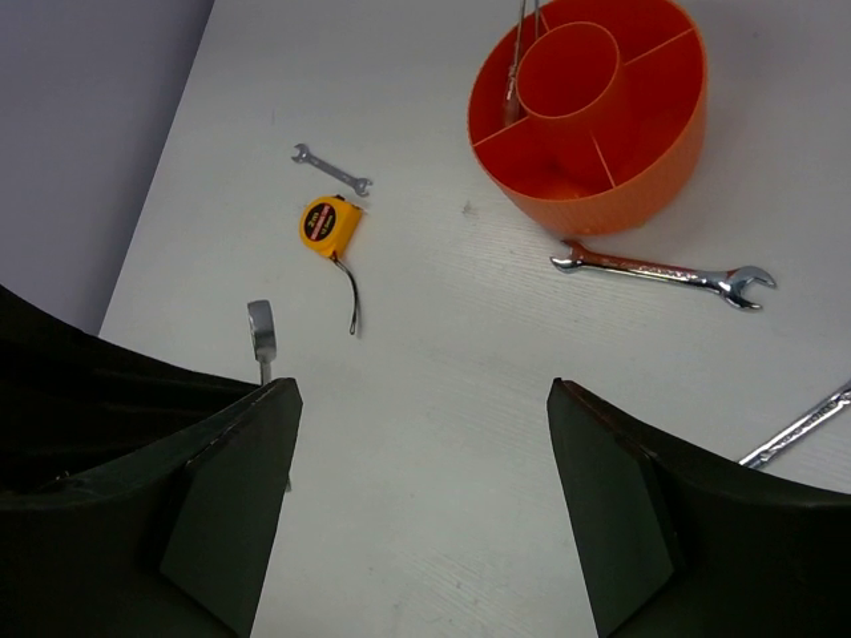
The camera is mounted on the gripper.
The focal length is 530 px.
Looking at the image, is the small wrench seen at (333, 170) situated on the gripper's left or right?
left
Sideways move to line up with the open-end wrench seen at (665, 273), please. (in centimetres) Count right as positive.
+17.2
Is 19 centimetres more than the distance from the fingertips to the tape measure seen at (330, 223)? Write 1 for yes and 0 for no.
0
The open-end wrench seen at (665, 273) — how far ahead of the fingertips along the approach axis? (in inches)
7.3
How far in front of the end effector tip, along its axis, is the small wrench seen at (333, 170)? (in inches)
15.2
